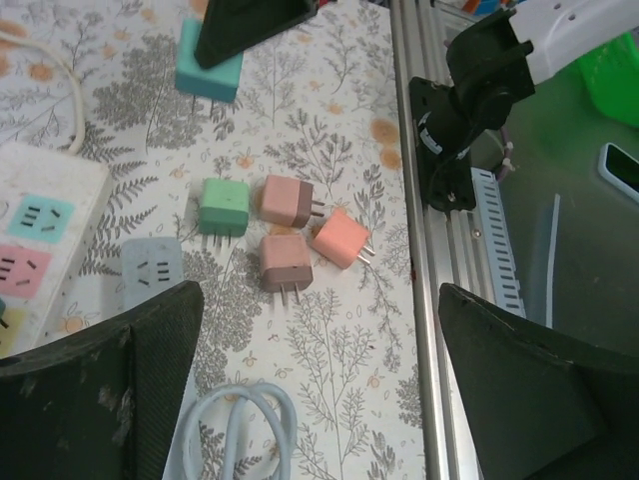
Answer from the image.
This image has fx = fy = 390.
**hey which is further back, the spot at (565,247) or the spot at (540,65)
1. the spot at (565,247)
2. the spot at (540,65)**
1

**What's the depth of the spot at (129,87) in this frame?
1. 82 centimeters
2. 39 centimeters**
2

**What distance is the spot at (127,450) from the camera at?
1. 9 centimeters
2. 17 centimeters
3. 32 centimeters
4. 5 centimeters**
1

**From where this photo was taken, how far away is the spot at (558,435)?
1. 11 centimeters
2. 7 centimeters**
2

